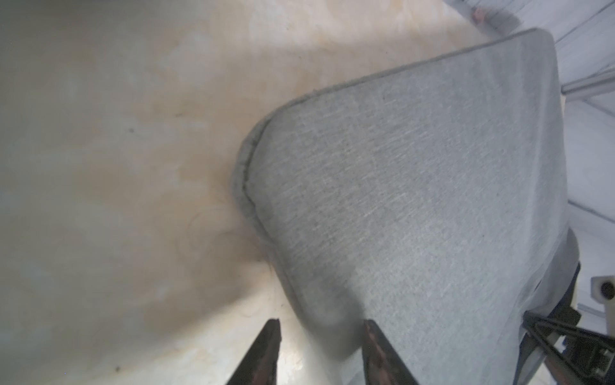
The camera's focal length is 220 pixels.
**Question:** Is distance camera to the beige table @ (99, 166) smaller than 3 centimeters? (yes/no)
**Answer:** no

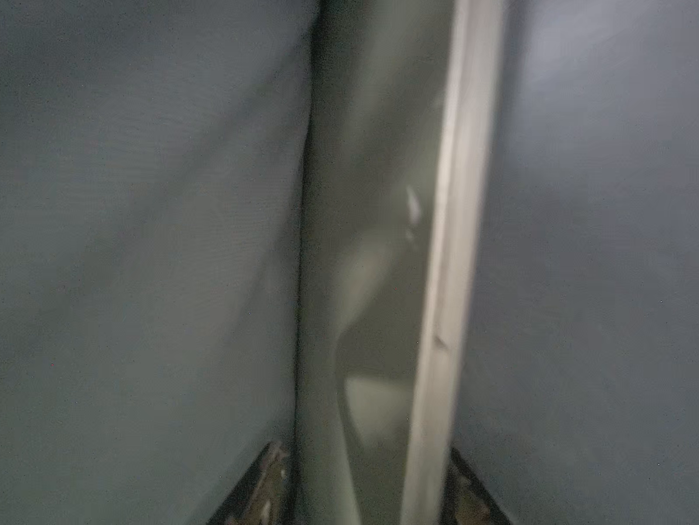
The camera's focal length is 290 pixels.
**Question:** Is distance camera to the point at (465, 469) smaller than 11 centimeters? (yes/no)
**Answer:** yes

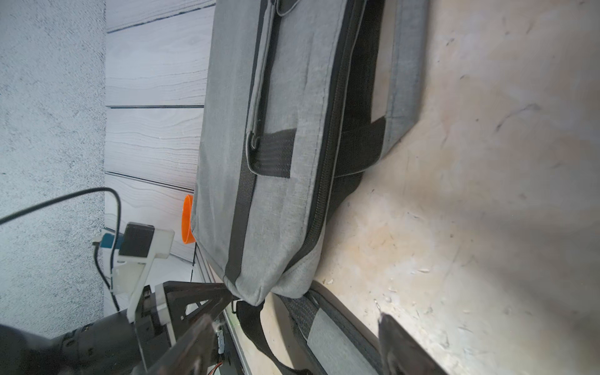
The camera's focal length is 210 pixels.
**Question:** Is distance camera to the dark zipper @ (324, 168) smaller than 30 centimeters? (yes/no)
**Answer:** yes

